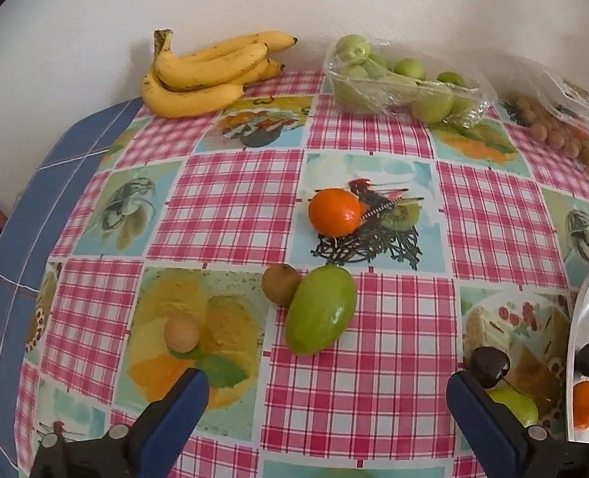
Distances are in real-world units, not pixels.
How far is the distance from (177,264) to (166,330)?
62 mm

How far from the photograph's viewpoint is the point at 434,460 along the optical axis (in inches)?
4.64

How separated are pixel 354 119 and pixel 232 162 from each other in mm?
137

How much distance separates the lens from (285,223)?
22.4 cm

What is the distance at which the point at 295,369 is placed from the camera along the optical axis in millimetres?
163

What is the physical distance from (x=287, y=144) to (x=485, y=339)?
243 millimetres

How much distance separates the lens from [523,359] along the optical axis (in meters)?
0.140

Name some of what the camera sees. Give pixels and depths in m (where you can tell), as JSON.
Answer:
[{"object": "small tan fruit", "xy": [182, 333], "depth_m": 0.166}, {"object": "green apple", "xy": [514, 406]}, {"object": "green mango", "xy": [322, 308], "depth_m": 0.151}, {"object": "mandarin", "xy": [336, 210], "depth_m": 0.191}, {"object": "dark plum", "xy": [489, 366], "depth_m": 0.128}, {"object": "kiwi", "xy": [281, 283], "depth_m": 0.173}]

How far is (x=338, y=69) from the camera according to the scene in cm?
26.8

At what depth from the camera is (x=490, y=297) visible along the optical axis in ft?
0.554

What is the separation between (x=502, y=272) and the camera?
178 millimetres

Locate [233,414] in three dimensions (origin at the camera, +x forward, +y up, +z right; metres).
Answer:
(0.151, -0.107, -0.041)

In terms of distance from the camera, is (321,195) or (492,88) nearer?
(321,195)

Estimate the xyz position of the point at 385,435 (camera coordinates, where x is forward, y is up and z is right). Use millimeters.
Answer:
(133, -114, 52)

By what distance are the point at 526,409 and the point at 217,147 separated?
0.342 meters

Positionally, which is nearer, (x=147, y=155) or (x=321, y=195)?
(x=321, y=195)

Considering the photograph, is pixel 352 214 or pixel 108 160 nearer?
pixel 352 214

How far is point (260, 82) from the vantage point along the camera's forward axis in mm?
376
